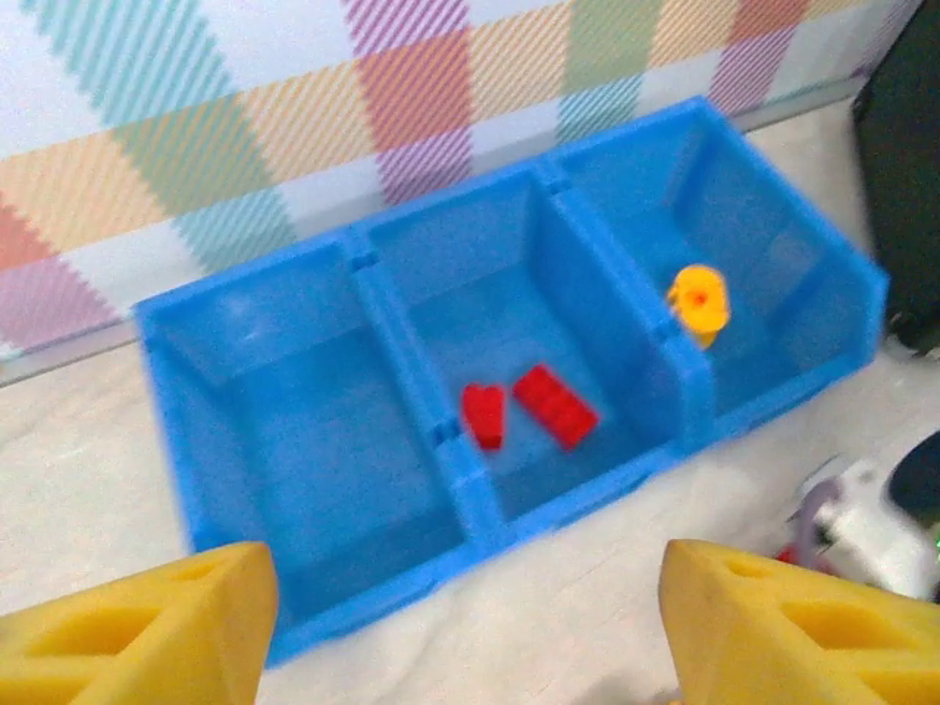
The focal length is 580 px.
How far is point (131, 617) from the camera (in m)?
0.070
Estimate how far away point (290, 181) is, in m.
0.476
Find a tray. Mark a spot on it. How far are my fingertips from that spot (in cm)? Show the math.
Where the fingertips would meet: pixel (466, 572), depth ≈ 9.3 cm
Tray: pixel (295, 426), depth ≈ 45.3 cm
Ahead = object depth - fingertip depth = 45.3 - 9.3 = 36.0 cm
Right of the fingertips ≈ -13.1 cm
Down from the fingertips ≈ 2.2 cm
Straight-line distance = √(ahead² + right² + down²) = √(36.0² + (-13.1)² + 2.2²) = 38.4 cm
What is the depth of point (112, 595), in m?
0.071
